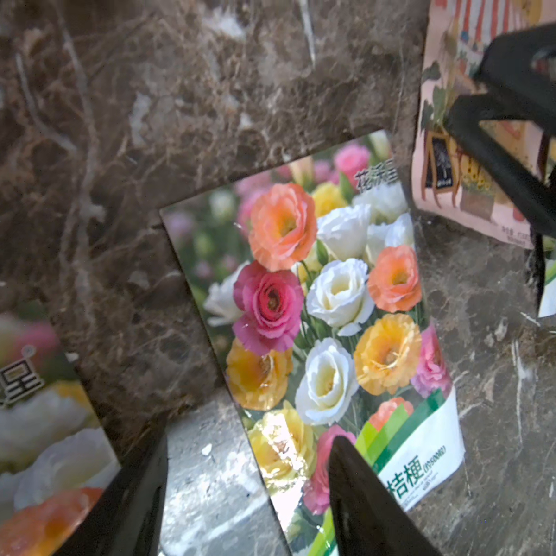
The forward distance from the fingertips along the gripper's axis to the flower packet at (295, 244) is 5.4 cm.
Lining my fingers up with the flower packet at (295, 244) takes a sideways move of 2.0 cm to the right.
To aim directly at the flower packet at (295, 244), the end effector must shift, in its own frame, up.
